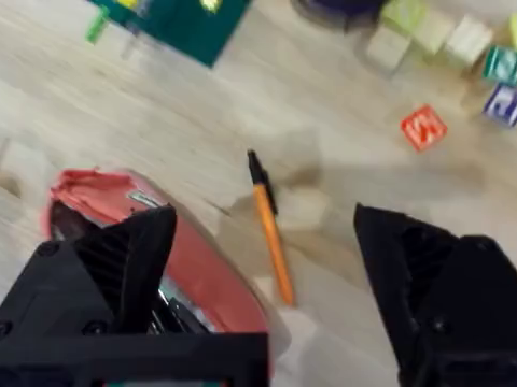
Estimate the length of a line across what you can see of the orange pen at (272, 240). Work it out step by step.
True size ≈ 14.2 cm
Edges: (253, 151), (286, 304)
Size in pixels = √((286 − 253)² + (304 − 151)²) = 157 px
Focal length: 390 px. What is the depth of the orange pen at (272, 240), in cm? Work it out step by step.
Distance from the camera = focal length × true size / size in pixels = 390 × 14.2 / 157 = 35.3 cm
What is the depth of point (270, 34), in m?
0.37
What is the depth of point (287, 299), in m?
0.35
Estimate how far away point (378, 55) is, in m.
0.33
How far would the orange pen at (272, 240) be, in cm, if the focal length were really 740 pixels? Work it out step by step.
Distance from the camera = focal length × true size / size in pixels = 740 × 14.2 / 157 = 66.9 cm
